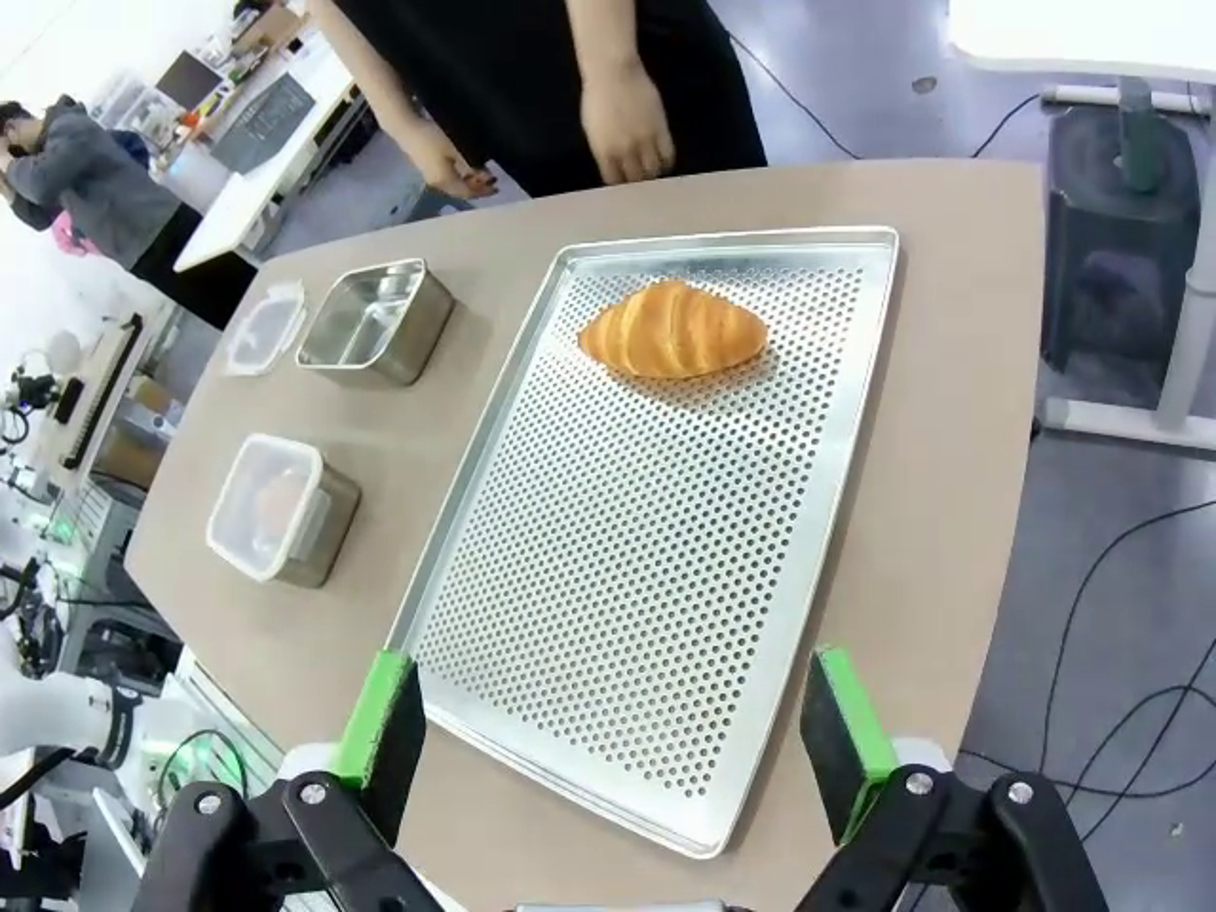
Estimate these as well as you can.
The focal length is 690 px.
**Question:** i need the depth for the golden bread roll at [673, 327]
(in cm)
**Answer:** 44.1

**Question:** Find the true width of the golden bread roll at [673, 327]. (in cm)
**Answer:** 6.9

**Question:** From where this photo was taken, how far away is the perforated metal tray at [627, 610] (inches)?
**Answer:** 16.6

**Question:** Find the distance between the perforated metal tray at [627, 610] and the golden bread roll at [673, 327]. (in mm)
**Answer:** 184

